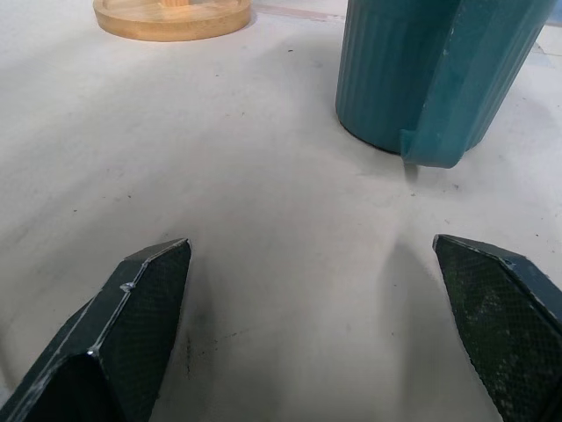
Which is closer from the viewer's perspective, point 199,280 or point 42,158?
point 199,280

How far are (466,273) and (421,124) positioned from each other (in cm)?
5.5

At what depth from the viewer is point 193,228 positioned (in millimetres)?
118

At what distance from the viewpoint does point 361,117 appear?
148mm

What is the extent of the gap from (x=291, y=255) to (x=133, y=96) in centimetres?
13.0

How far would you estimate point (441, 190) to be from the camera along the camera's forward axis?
0.135m

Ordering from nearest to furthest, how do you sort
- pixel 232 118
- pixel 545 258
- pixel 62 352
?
pixel 62 352, pixel 545 258, pixel 232 118

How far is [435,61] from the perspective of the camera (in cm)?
11.6

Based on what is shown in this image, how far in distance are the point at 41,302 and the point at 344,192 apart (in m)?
0.104

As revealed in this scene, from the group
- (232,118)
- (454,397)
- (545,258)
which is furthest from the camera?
(232,118)

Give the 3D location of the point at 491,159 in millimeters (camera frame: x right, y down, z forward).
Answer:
(95, -23, 152)

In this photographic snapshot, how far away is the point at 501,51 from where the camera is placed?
9.5cm

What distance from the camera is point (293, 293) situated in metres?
0.101

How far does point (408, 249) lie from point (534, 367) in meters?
0.053

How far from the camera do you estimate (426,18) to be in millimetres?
109

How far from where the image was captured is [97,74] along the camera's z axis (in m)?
0.200

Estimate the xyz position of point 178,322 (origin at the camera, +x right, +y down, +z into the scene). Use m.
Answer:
(-0.026, 0.030, 0.092)

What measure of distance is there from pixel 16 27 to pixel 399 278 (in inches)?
12.31

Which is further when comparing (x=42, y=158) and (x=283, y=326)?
(x=42, y=158)

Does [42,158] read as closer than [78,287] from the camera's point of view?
No

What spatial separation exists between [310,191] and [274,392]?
0.072 metres

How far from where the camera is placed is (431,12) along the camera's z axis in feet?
0.351

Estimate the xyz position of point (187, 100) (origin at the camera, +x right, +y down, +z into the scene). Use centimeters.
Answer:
(-4.6, -5.7, 18.0)
